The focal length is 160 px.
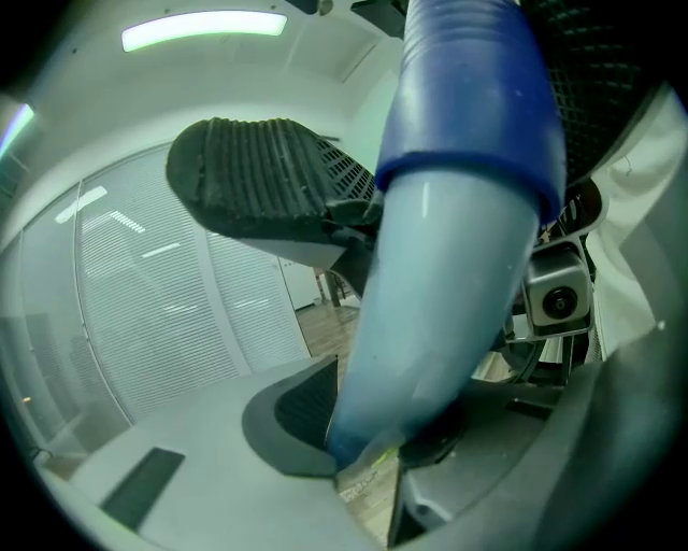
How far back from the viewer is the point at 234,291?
1.011 m

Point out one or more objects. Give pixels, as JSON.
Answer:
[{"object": "blue collar", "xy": [474, 98]}, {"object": "pale shaft", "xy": [430, 291]}]

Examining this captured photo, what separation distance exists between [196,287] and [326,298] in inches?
180.71

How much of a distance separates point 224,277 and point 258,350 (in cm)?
58.3

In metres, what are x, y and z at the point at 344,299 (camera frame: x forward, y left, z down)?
(4.604, 0.082, 0.712)

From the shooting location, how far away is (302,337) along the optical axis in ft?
4.002

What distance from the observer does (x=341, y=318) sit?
349.5 centimetres

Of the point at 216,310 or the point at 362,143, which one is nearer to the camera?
the point at 216,310

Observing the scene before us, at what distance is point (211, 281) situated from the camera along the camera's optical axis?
92.6 cm

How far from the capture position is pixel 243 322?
3.344 feet

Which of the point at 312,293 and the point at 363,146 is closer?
the point at 363,146

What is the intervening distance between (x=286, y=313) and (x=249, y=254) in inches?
20.55

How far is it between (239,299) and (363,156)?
164.0cm

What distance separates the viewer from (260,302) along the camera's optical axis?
109.5 cm

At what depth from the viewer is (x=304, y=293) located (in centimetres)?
505.4

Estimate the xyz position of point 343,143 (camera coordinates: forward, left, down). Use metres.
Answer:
(1.505, 0.044, -1.452)

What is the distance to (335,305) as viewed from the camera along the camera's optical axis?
4.415 metres

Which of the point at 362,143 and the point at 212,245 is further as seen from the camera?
the point at 362,143
